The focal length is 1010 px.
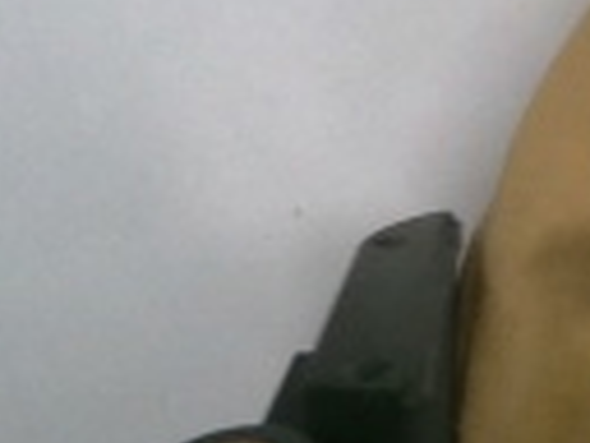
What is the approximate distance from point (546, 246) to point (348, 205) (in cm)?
3.5

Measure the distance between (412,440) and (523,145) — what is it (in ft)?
0.124

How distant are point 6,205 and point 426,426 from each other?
7.4 centimetres

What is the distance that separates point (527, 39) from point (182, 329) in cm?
5.4

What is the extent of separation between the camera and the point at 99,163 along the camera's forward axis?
0.420 feet

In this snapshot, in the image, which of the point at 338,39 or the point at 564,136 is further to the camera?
the point at 338,39

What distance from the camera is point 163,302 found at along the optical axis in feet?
0.398

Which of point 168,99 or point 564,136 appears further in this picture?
point 168,99

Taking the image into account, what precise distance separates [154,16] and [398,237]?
5.4cm

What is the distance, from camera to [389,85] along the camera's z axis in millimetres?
124

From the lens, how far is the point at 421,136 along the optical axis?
12.2cm

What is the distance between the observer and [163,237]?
12.4cm

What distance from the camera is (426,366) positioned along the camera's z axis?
0.072m

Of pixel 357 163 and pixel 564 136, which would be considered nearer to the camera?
pixel 564 136

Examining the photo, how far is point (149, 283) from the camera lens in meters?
0.122

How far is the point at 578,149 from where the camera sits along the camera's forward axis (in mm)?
94

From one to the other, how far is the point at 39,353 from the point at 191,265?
0.76 inches

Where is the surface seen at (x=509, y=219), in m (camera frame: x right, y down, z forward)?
(0.020, 0.000, 0.092)

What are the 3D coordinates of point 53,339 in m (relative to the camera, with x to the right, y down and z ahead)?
(-0.026, 0.013, 0.122)

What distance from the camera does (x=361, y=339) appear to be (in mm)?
76

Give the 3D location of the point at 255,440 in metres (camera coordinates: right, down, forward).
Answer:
(-0.002, 0.015, 0.071)
